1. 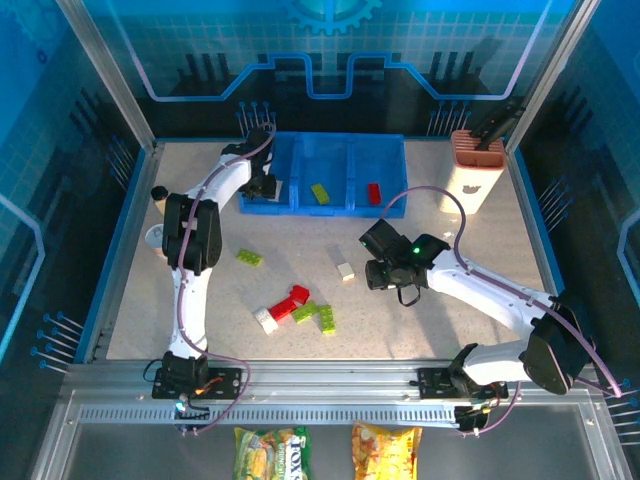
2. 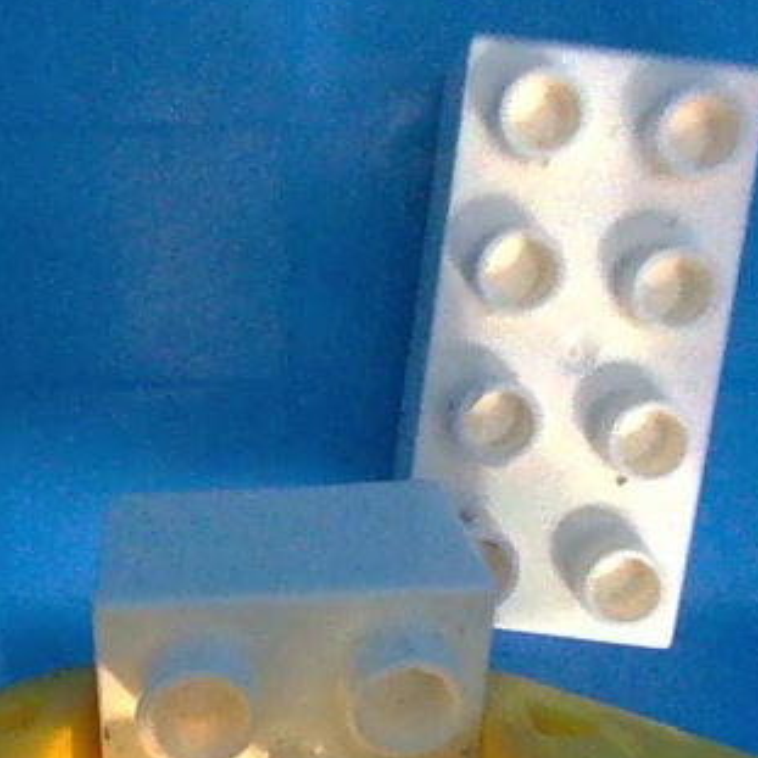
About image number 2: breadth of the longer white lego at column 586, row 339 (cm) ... 3.2
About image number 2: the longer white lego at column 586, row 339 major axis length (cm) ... 6.3
